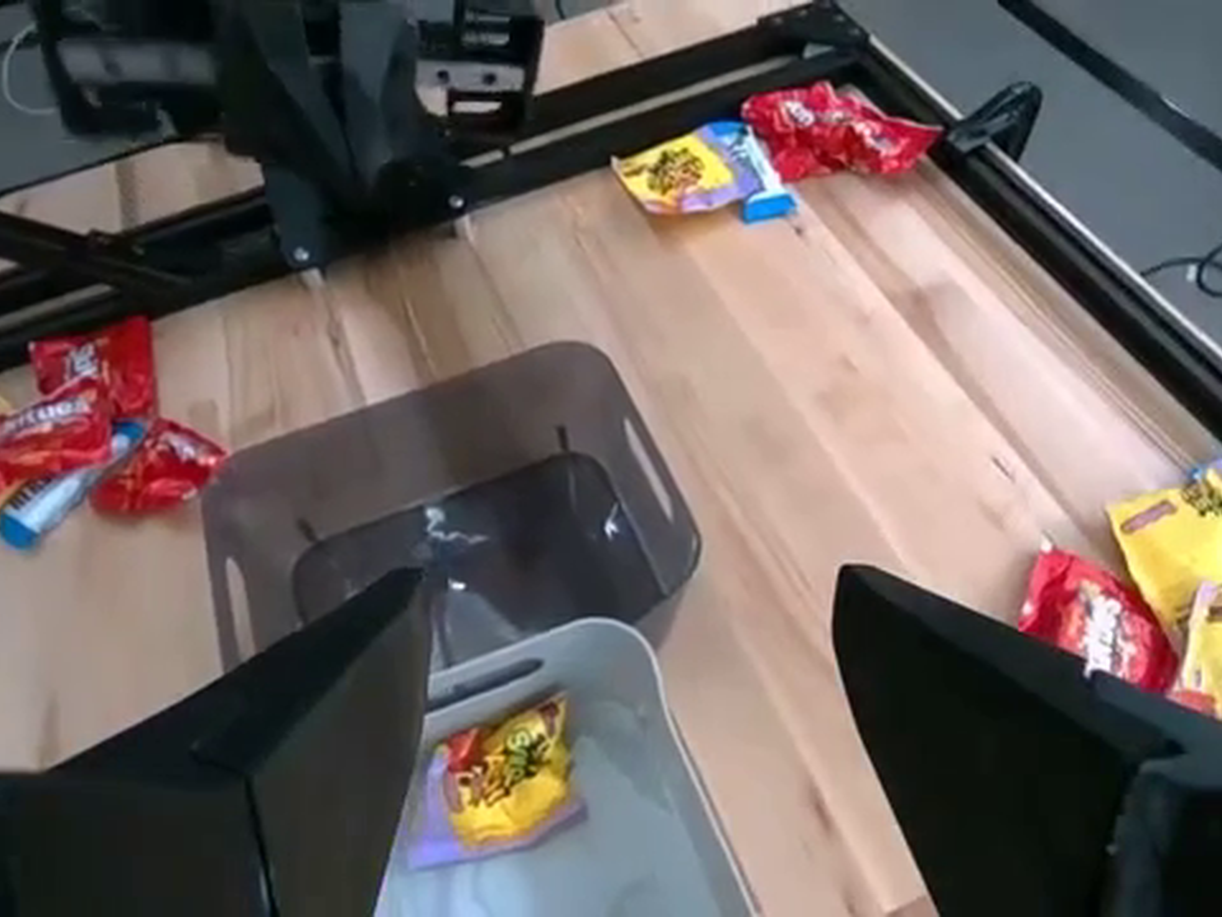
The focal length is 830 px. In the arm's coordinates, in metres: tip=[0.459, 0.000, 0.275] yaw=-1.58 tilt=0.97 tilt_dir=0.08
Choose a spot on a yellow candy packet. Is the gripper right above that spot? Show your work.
Yellow candy packet: at (507, 788)
Where the gripper would land: (675, 886)
Error right in the image: about -0.065 m
Error up in the image: about 0.033 m
Image right, in the arm's axes = (cos(yaw), sin(yaw)) = (cos(-1.58), sin(-1.58)) = (-0.009, -1.000)
Image up, in the arm's axes = (-sin(yaw), cos(yaw)) = (1.000, -0.009)
Move = error right * image right + error up * image up = -0.065 * (-0.009, -1.000) + 0.033 * (1.000, -0.009) = (0.034, 0.065) m
Target = tip + move = (0.459, 0.000) + (0.034, 0.065) = (0.493, 0.065) m
Distance to move = sqrt(0.034^2 + 0.065^2) = 0.073 m
Lined up (within 0.02 m)? 0.073 >= 0.02, so no
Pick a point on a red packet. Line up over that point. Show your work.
Red packet: at (1090, 615)
Where the gripper would land: (675, 886)
Error right in the image: about 0.195 m
Error up in the image: about 0.107 m
Image right, in the arm's axes = (cos(yaw), sin(yaw)) = (cos(-1.58), sin(-1.58)) = (-0.009, -1.000)
Image up, in the arm's axes = (-sin(yaw), cos(yaw)) = (1.000, -0.009)
Move = error right * image right + error up * image up = 0.195 * (-0.009, -1.000) + 0.107 * (1.000, -0.009) = (0.105, -0.196) m
Target = tip + move = (0.459, 0.000) + (0.105, -0.196) = (0.564, -0.196) m
Distance to move = sqrt(0.105^2 + (-0.196)^2) = 0.222 m
Already lined up (within 0.02 m)? 0.222 >= 0.02, so no
